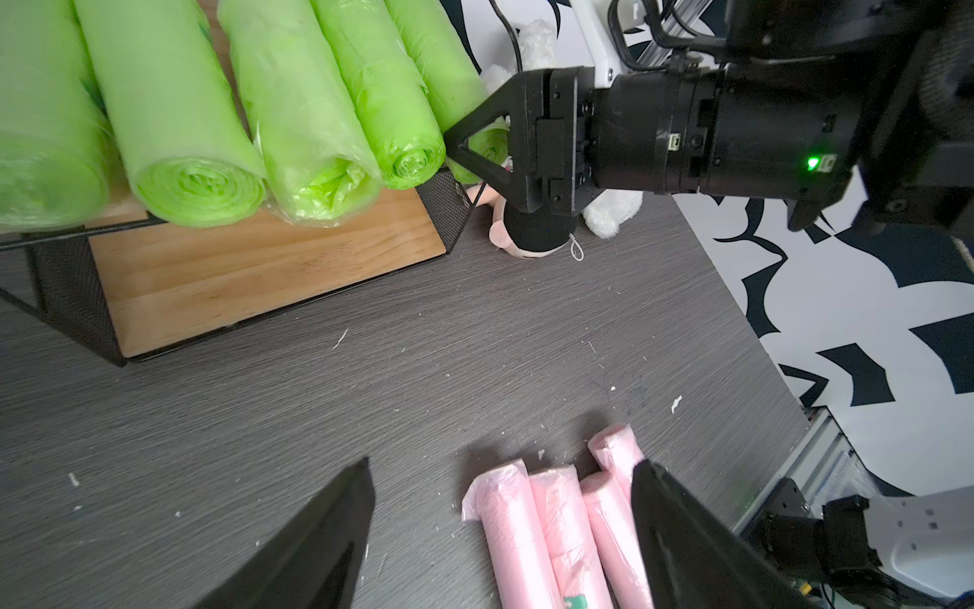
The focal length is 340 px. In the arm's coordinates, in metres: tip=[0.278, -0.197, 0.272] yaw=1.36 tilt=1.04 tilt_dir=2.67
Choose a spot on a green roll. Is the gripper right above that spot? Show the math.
Green roll: pixel (194, 170)
Spot straight below the gripper: (381, 494)
Offset right in the image ≈ -0.121 m
Offset up in the image ≈ 0.110 m
Image right, in the arm's axes = (cos(yaw), sin(yaw)) = (cos(1.36), sin(1.36)) = (0.209, 0.978)
Image up, in the arm's axes = (-sin(yaw), cos(yaw)) = (-0.978, 0.209)
Move = offset right * image right + offset up * image up = -0.121 * (0.209, 0.978) + 0.110 * (-0.978, 0.209) = (-0.133, -0.095) m
Goal = tip + move = (0.278, -0.197) + (-0.133, -0.095) = (0.145, -0.292) m
Distance to move = sqrt((-0.133)^2 + (-0.095)^2) = 0.163 m
Lined up (within 0.02 m)? 0.163 >= 0.02, so no
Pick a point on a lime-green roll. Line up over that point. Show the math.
Lime-green roll: pixel (434, 47)
Spot straight below the gripper: (381, 494)
Offset right in the image ≈ -0.033 m (as if seen from straight overhead; perspective puts the point's pixel right of the landing spot)
Offset up in the image ≈ 0.248 m
Image right, in the arm's axes = (cos(yaw), sin(yaw)) = (cos(1.36), sin(1.36)) = (0.209, 0.978)
Image up, in the arm's axes = (-sin(yaw), cos(yaw)) = (-0.978, 0.209)
Move = offset right * image right + offset up * image up = -0.033 * (0.209, 0.978) + 0.248 * (-0.978, 0.209) = (-0.249, 0.020) m
Goal = tip + move = (0.278, -0.197) + (-0.249, 0.020) = (0.029, -0.177) m
Distance to move = sqrt((-0.249)^2 + 0.020^2) = 0.250 m
Lined up to begin with (within 0.02 m)? 0.250 >= 0.02, so no
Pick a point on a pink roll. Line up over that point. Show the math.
Pink roll: pixel (556, 489)
Spot straight below the gripper: (381, 494)
Offset right in the image ≈ 0.154 m
Offset up in the image ≈ 0.004 m
Image right, in the arm's axes = (cos(yaw), sin(yaw)) = (cos(1.36), sin(1.36)) = (0.209, 0.978)
Image up, in the arm's axes = (-sin(yaw), cos(yaw)) = (-0.978, 0.209)
Move = offset right * image right + offset up * image up = 0.154 * (0.209, 0.978) + 0.004 * (-0.978, 0.209) = (0.028, 0.151) m
Goal = tip + move = (0.278, -0.197) + (0.028, 0.151) = (0.306, -0.046) m
Distance to move = sqrt(0.028^2 + 0.151^2) = 0.154 m
Lined up to begin with (within 0.02 m)? 0.154 >= 0.02, so no
